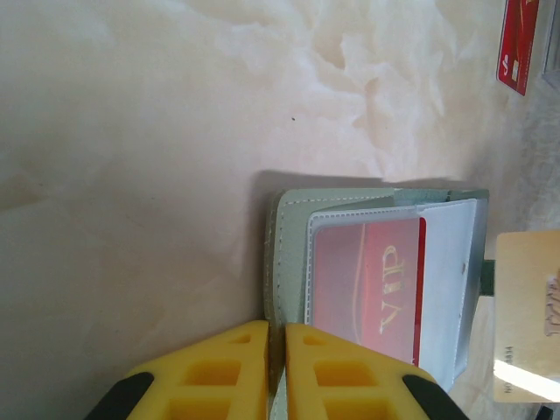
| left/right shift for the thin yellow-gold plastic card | 4.6 inches right |
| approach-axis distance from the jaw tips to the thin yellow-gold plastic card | 2.3 inches |
